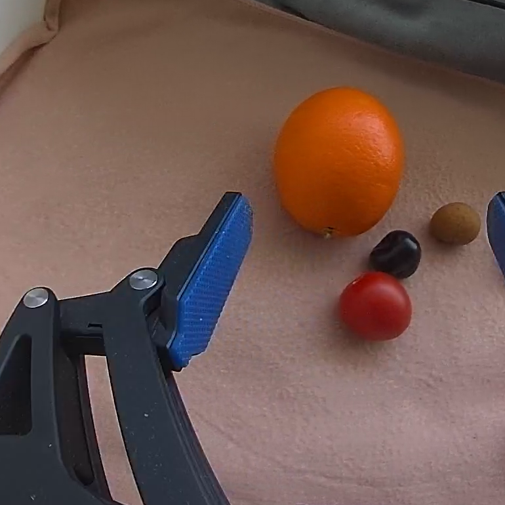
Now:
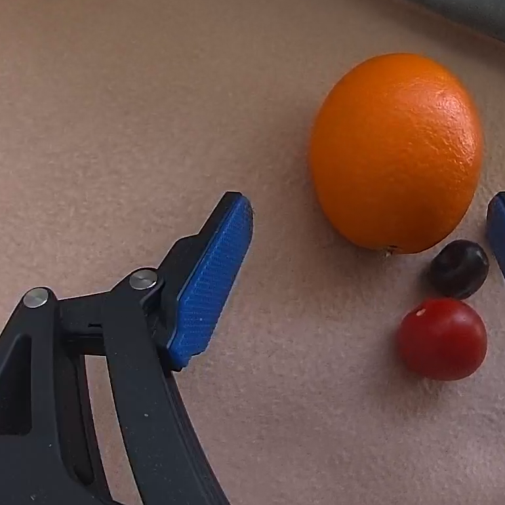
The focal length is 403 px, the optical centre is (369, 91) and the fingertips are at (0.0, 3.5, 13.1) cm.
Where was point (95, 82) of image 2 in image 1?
[121, 117]
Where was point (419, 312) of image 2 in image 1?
[353, 282]
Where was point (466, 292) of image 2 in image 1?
[400, 272]
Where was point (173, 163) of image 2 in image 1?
[177, 173]
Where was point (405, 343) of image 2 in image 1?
[346, 308]
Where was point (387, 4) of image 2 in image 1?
[354, 48]
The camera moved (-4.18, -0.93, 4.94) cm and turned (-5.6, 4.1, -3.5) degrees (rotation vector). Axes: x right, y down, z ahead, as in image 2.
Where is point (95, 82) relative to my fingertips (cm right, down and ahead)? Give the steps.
Match in image 1: (121, 117)
Lens distortion: too large to triangulate
Estimated depth ≈ 13.3 cm
Right of the camera ≈ -10.9 cm
Down from the camera ≈ -0.4 cm
From the fingertips = (right, down, depth) − fingertips = (-10.9, -0.4, 13.3) − (0.0, 3.5, 13.1) = (-10.9, -3.9, 0.2) cm
Between the fingers? no
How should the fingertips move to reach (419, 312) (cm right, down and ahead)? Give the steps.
Match in image 1: (353, 282)
Lens distortion: too large to triangulate
Estimated depth ≈ 12.6 cm
Right of the camera ≈ 1.7 cm
Down from the camera ≈ 7.8 cm
From the fingertips = (right, down, depth) − fingertips = (1.7, 7.8, 12.6) − (0.0, 3.5, 13.1) = (1.7, 4.3, -0.5) cm
Between the fingers? no
